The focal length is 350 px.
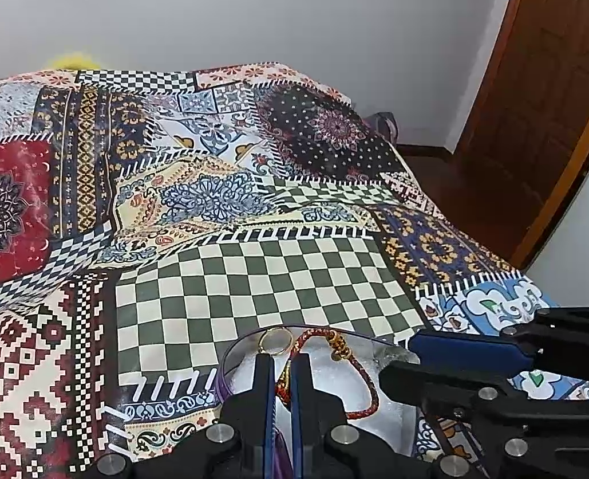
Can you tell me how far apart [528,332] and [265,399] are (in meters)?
0.120

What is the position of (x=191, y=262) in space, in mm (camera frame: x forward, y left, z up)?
(223, 67, -14)

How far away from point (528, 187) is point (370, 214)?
170.1 cm

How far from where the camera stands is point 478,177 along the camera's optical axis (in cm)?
185.9

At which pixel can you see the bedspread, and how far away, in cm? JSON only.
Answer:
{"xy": [260, 274], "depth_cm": 23.5}

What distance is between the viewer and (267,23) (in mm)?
1190

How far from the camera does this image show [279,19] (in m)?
1.196

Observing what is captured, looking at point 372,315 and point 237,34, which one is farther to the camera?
point 237,34

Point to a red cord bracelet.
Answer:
[355, 365]

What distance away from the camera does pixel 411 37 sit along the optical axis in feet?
4.807

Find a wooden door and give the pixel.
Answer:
[564,67]

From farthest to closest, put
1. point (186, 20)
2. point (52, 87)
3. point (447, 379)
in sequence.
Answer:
point (186, 20) → point (52, 87) → point (447, 379)

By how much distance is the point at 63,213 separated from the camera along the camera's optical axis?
372mm

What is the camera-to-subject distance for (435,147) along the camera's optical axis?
2069 mm

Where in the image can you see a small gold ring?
(274, 340)

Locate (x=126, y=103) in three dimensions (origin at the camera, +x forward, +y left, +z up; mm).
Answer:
(505, 272, 230)

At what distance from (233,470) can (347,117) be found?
2.288 feet

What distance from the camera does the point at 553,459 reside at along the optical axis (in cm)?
6.1

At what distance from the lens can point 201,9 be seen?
1.049 meters

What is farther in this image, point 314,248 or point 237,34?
point 237,34

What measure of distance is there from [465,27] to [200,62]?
1.407 metres
